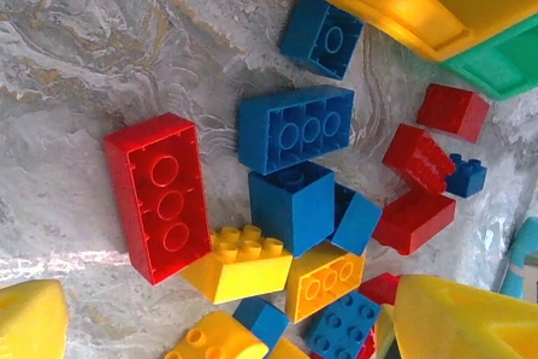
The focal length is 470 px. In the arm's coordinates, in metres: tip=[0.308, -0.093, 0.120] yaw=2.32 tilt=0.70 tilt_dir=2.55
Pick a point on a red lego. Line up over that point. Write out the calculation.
Red lego: pixel (152, 156)
Going straight down, the gripper lands at: (40, 154)
Error right in the image ≈ 0.036 m
Error up in the image ≈ -0.004 m
Image right, in the arm's axes = (cos(yaw), sin(yaw)) = (cos(2.32), sin(2.32)) = (-0.681, 0.732)
Image up, in the arm's axes = (-sin(yaw), cos(yaw)) = (-0.732, -0.681)
Move = error right * image right + error up * image up = 0.036 * (-0.681, 0.732) + (-0.004) * (-0.732, -0.681) = (-0.022, 0.029) m
Goal = tip + move = (0.308, -0.093) + (-0.022, 0.029) = (0.286, -0.064) m
Distance to move = sqrt((-0.022)^2 + 0.029^2) = 0.036 m
Lined up already (within 0.02 m)? 0.036 >= 0.02, so no
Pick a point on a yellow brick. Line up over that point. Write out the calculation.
Yellow brick: pixel (246, 264)
Going straight down, the gripper lands at: (40, 154)
Error right in the image ≈ 0.077 m
Error up in the image ≈ -0.064 m
Image right, in the arm's axes = (cos(yaw), sin(yaw)) = (cos(2.32), sin(2.32)) = (-0.681, 0.732)
Image up, in the arm's axes = (-sin(yaw), cos(yaw)) = (-0.732, -0.681)
Move = error right * image right + error up * image up = 0.077 * (-0.681, 0.732) + (-0.064) * (-0.732, -0.681) = (-0.006, 0.100) m
Goal = tip + move = (0.308, -0.093) + (-0.006, 0.100) = (0.302, 0.007) m
Distance to move = sqrt((-0.006)^2 + 0.100^2) = 0.100 m
Lined up already (within 0.02 m)? 0.100 >= 0.02, so no
